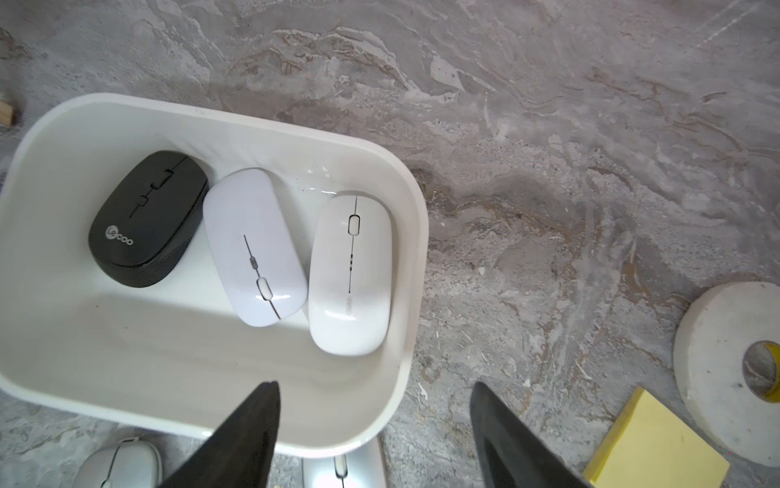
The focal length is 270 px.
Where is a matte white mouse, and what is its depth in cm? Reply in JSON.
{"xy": [350, 275], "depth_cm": 18.6}
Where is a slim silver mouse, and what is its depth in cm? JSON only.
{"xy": [353, 470], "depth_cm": 18.1}
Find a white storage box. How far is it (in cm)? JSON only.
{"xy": [150, 358], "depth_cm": 19.0}
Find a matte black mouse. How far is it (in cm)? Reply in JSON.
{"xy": [147, 219], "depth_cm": 19.3}
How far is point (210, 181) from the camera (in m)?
0.23
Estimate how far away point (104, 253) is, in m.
0.19
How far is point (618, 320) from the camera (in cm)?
21.7
